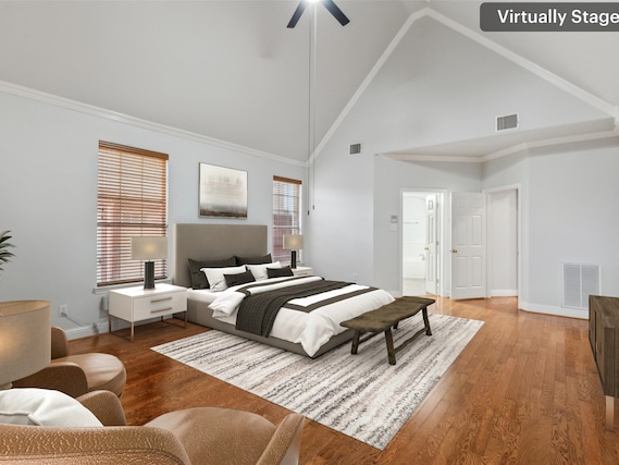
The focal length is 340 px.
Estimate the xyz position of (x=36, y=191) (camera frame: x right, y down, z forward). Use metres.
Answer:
(-2.89, -0.44, 3.50)

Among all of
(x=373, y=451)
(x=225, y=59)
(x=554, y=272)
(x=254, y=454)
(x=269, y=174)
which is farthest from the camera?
(x=269, y=174)

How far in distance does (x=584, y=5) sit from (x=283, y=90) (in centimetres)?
369

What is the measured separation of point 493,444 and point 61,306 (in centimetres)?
421

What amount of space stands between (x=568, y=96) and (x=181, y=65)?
488cm

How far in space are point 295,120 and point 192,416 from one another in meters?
5.37

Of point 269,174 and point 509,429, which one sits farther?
point 269,174

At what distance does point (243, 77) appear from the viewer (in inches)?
185

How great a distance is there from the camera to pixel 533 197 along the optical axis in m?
5.28

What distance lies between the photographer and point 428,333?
398 centimetres

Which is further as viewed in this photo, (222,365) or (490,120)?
(490,120)

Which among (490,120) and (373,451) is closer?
(373,451)

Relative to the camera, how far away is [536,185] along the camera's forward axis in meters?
5.25

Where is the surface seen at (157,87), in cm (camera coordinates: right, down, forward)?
(-189, -180, 413)

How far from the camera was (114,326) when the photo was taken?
416cm

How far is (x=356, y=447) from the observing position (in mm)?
1970

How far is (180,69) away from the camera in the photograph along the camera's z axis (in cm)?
410

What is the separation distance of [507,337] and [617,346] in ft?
6.19

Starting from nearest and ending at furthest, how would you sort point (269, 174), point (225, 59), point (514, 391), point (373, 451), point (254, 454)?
1. point (254, 454)
2. point (373, 451)
3. point (514, 391)
4. point (225, 59)
5. point (269, 174)

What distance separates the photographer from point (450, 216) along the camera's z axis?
6.11 m

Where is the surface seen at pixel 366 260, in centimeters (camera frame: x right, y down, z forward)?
(104, 52, 626)

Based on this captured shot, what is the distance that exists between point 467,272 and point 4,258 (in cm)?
643

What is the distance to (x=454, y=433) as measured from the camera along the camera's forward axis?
212 centimetres
